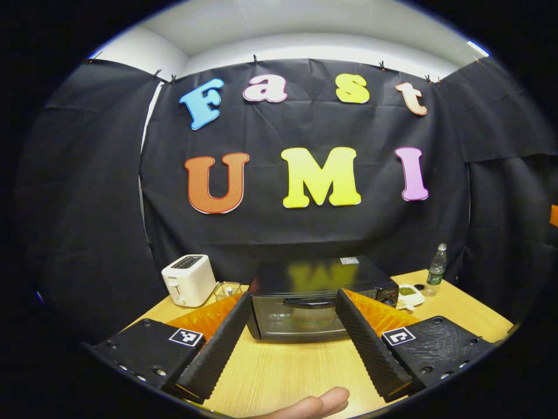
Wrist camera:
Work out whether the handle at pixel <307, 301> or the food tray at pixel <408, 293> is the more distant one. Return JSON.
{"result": "food tray"}
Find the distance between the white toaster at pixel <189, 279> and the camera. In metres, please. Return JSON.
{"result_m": 0.48}
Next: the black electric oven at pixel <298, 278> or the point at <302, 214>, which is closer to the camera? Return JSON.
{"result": "black electric oven at pixel <298, 278>"}
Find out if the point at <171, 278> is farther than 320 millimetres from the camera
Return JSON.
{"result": true}
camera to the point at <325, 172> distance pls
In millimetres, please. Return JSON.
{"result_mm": 711}
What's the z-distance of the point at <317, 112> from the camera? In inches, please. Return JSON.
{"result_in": 27}
